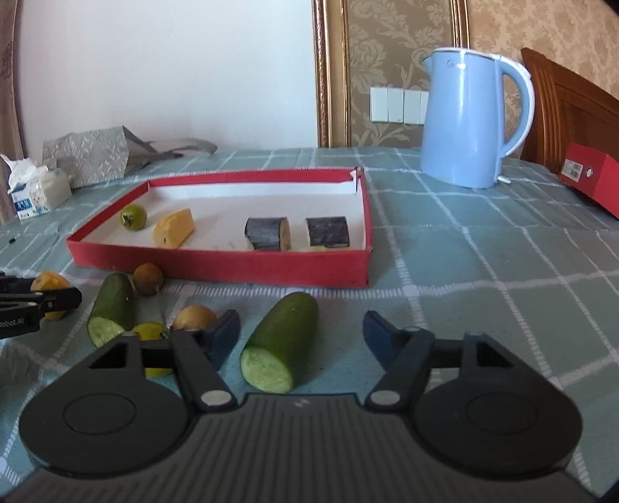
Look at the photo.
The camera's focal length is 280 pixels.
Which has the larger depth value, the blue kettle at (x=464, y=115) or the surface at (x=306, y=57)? the surface at (x=306, y=57)
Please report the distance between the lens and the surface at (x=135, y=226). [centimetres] approximately 30.6 centimetres
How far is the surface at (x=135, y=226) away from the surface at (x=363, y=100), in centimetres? approximately 58.7 centimetres
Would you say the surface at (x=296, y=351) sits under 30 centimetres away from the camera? yep
